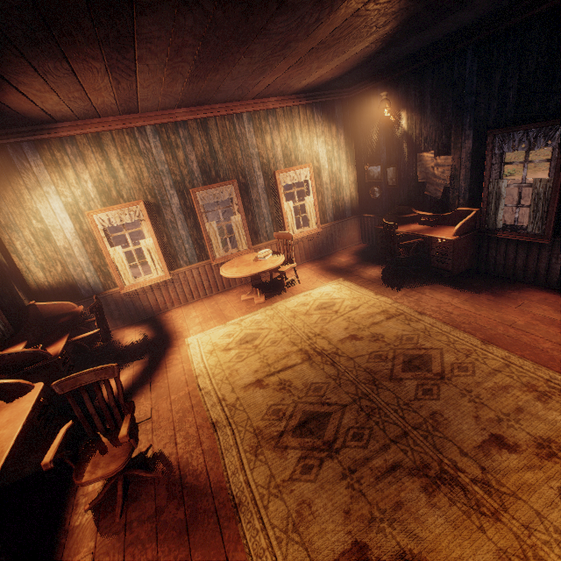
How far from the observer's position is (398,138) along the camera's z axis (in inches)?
242

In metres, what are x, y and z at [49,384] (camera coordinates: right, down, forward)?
(-3.11, 1.40, 3.78)

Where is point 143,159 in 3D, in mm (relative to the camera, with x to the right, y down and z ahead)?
(-2701, -2391, 5523)

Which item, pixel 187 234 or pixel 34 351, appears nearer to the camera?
pixel 34 351

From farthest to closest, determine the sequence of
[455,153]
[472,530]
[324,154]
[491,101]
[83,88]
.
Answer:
[324,154]
[455,153]
[491,101]
[83,88]
[472,530]

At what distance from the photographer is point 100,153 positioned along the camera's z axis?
5215 millimetres

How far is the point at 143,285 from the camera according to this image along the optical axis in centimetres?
604

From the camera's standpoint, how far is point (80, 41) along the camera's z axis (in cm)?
252

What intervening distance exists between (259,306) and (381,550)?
4261 mm

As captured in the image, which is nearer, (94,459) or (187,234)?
(94,459)

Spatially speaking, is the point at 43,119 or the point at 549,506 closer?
the point at 549,506

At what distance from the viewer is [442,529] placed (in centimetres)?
200

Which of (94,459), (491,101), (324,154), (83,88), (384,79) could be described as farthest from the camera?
(324,154)

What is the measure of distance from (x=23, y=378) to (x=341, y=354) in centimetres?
419

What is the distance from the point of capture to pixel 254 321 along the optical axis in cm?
520

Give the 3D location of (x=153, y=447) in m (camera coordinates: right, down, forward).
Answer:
(-1.42, 1.88, 3.15)

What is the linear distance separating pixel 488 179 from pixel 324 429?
4853 mm

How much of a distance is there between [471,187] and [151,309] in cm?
694

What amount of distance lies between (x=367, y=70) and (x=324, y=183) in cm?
249

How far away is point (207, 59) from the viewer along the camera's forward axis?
11.3 ft

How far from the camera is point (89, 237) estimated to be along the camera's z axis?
5504 millimetres

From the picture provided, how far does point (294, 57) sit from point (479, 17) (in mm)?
2669

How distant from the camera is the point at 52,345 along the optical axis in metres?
4.04
